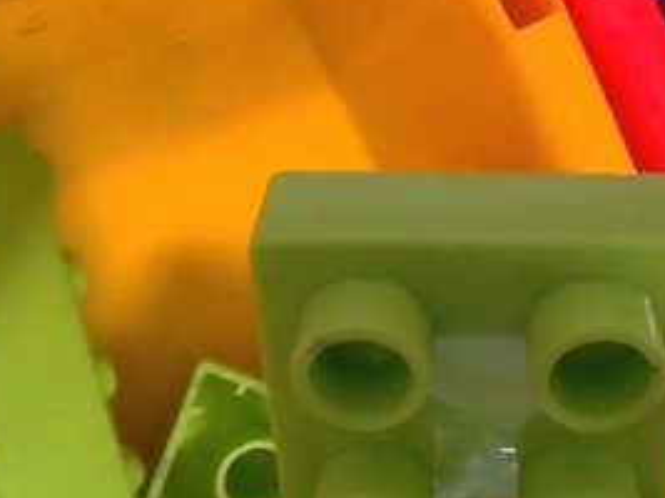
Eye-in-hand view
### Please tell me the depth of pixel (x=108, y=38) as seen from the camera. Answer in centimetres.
14.4

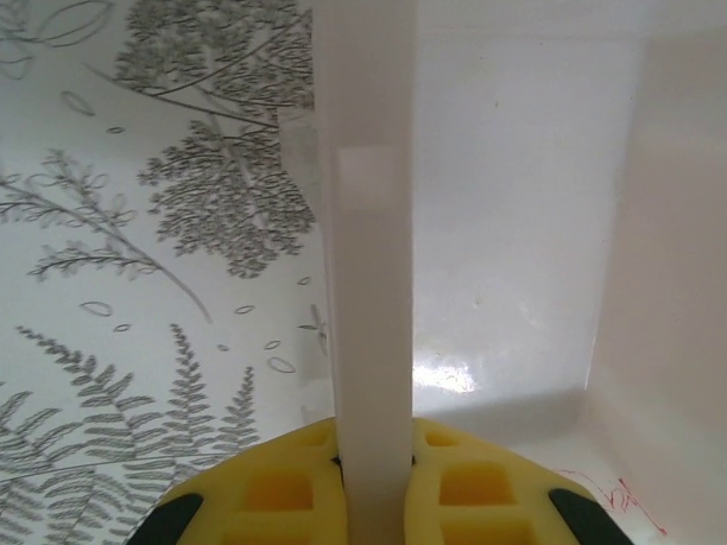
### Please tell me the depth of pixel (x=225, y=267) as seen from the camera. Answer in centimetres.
14.7

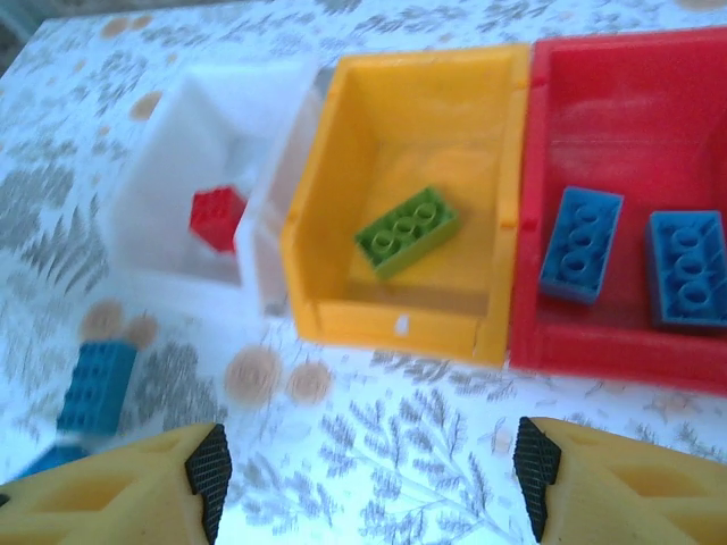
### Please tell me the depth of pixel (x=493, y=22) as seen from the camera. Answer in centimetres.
37.8

